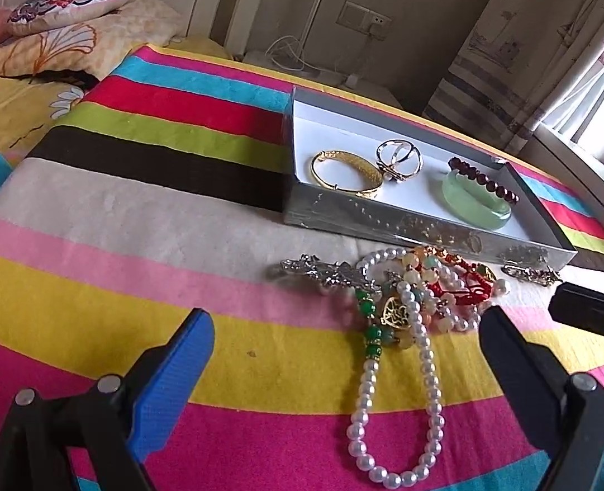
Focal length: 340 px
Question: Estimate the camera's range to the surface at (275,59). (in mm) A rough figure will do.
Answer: 947mm

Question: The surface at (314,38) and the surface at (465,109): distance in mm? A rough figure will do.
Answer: 546mm

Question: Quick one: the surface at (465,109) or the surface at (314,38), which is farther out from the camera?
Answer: the surface at (314,38)

